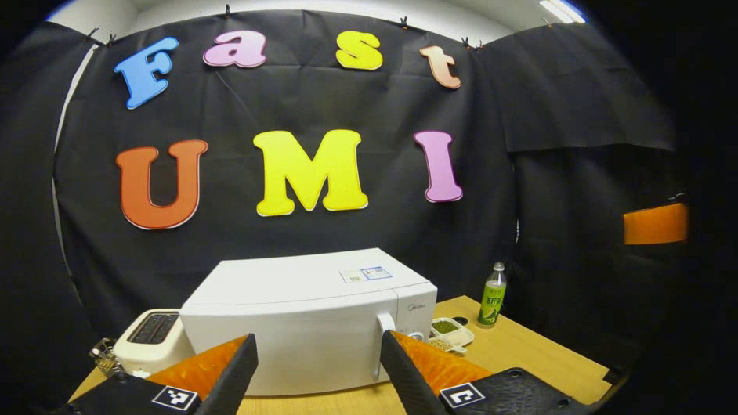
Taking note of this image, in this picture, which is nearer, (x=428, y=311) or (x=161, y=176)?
(x=428, y=311)

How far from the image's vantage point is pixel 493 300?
55.1cm

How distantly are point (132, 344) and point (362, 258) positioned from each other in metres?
0.505

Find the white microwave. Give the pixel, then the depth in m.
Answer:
(302, 327), 0.298 m

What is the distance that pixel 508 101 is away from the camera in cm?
88.4

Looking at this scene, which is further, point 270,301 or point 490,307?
point 490,307

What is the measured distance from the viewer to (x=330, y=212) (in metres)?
0.759

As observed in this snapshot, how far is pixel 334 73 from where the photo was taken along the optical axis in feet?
2.476

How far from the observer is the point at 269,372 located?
11.49 inches

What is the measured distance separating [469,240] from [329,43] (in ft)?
3.293

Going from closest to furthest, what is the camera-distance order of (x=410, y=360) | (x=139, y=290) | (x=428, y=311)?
(x=410, y=360)
(x=428, y=311)
(x=139, y=290)

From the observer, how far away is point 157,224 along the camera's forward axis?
0.516m

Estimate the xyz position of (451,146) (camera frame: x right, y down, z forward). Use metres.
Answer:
(0.318, -0.261, 0.889)

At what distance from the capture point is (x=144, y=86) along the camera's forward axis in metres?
0.473

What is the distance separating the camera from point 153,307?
0.483 m

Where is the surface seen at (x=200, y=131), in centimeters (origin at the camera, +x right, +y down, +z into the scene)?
(-48.0, -27.2, 58.6)

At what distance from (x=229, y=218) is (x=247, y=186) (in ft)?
0.391

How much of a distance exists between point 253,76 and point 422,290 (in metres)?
0.824
